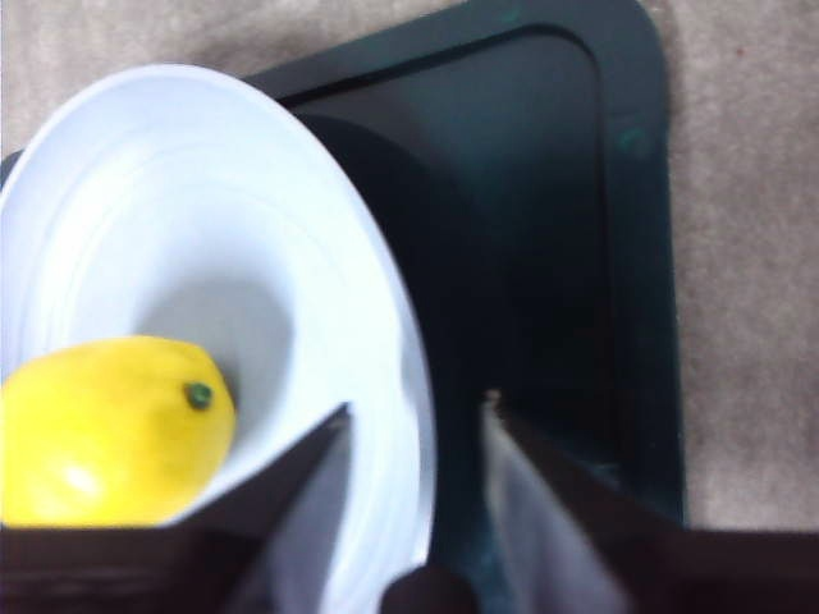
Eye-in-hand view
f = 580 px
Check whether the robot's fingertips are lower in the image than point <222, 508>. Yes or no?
No.

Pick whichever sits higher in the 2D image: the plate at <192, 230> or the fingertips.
The plate at <192, 230>.

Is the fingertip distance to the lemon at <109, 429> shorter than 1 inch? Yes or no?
No.

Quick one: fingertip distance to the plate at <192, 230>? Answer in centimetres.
Approximately 10 centimetres.

